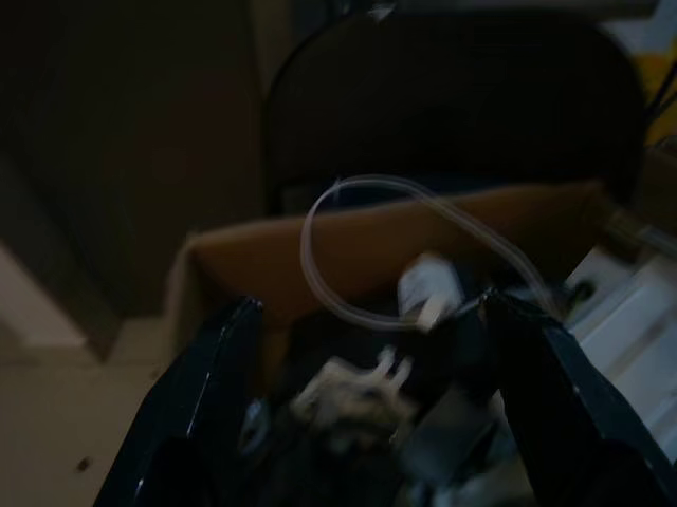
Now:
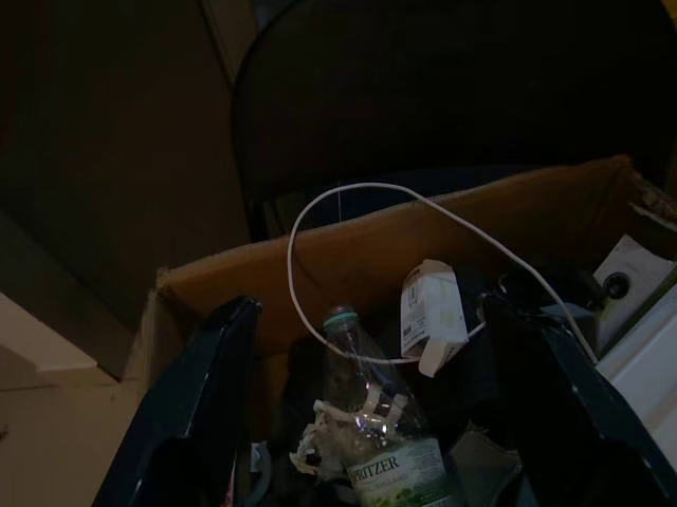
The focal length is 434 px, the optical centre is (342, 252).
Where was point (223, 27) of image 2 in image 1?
[262, 37]
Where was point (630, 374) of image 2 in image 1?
[588, 346]
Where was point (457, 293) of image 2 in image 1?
[449, 280]
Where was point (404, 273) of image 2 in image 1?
[402, 263]
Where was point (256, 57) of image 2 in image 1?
[295, 62]
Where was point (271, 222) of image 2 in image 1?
[289, 203]
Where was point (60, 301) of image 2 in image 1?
[60, 275]
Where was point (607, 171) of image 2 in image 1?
[583, 193]
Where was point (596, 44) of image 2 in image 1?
[581, 86]
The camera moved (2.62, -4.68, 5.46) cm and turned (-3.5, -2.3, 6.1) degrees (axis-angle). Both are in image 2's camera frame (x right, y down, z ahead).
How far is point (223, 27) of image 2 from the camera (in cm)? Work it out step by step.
Same point in image 1: (262, 37)
Lens distortion: small
With the camera's turn undone = (262, 37) rotated by (3.5, 2.3, -6.1) degrees = (253, 14)
Parallax in x = 253 - 223 = 30 px
Pixels from centre = 253 - 342 = -89 px
Depth = (focal length · move right - pixels from centre · move ahead) / parallax = (434 · 2.62 - (-89) · 5.46) / 30 = (1137.08 - (-485.94)) / 30 = 1623.02 / 30 = 54.1 cm
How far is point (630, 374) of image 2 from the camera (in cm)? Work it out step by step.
Same point in image 1: (588, 346)
Lens distortion: small
With the camera's turn undone = (588, 346) rotated by (3.5, 2.3, -6.1) degrees = (616, 293)
Parallax in y = 293 - 374 = -81 px
Pixels from centre = 293 - 252 = 41 px
Depth = (focal length · move down - pixels from centre · move ahead) / parallax = (434 · (-4.68) - 41 · 5.46) / (-81) = (-2031.12 - 223.86) / (-81) = -2254.98 / (-81) = 27.8 cm
